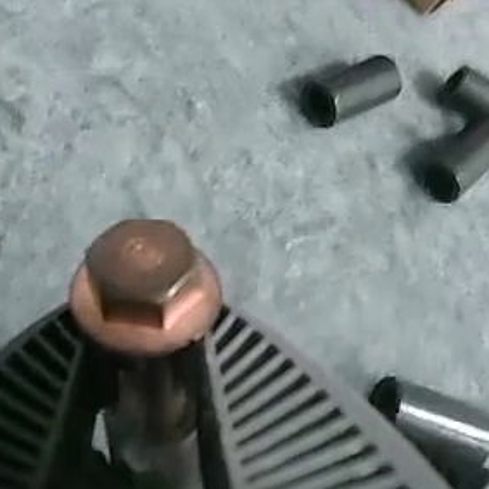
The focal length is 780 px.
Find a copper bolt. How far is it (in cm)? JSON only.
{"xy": [146, 291], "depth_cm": 11.0}
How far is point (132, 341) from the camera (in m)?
0.11
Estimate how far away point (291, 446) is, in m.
0.09
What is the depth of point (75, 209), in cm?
23.2
